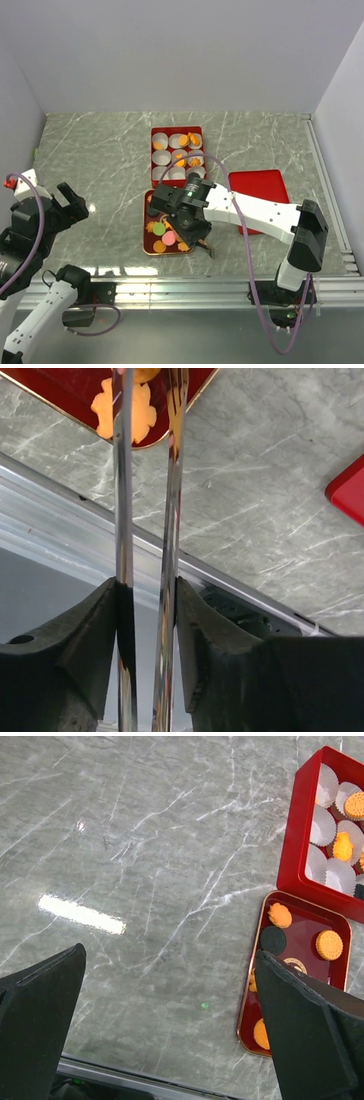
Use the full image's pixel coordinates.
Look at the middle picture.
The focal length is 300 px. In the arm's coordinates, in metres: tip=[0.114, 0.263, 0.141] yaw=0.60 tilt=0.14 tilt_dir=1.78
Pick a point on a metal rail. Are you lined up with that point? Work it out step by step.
Metal rail: at (23, 497)
Spot straight below the gripper: (144, 462)
Error right in the image ≈ -0.107 m
Error up in the image ≈ -0.029 m
Image right, in the arm's axes = (cos(yaw), sin(yaw)) = (cos(0.60), sin(0.60)) = (0.825, 0.565)
Image up, in the arm's axes = (-sin(yaw), cos(yaw)) = (-0.565, 0.825)
Move = error right × image right + error up × image up = -0.107 × (0.825, 0.565) + (-0.029) × (-0.565, 0.825) = (-0.072, -0.084) m
Target = tip + move = (0.114, 0.263) + (-0.072, -0.084) = (0.042, 0.179) m
Distance to move = √((-0.072)² + (-0.084)²) = 0.111 m
Lined up (within 0.02 m)? 0.111 ≥ 0.02, so no
